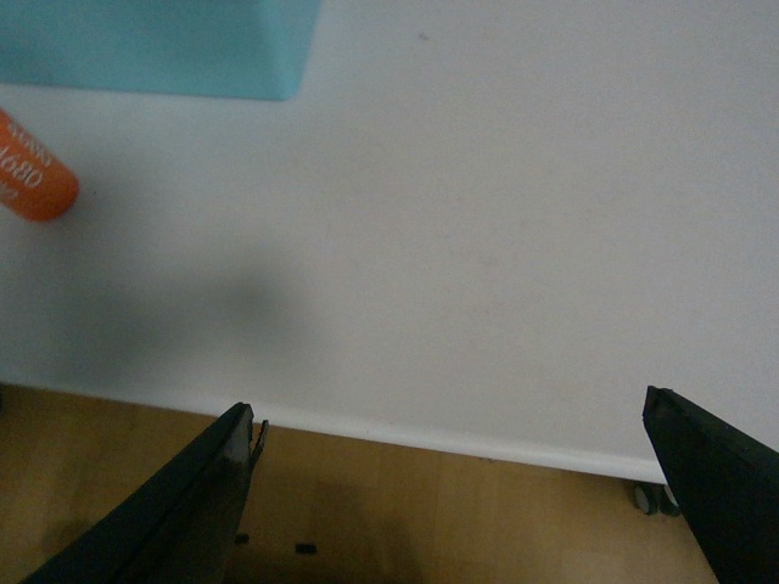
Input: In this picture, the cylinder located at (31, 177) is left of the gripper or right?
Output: left
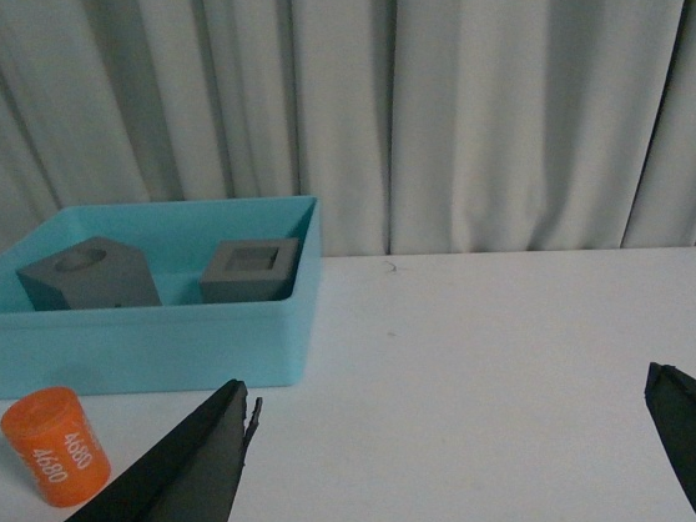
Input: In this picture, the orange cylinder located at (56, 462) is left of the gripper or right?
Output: left
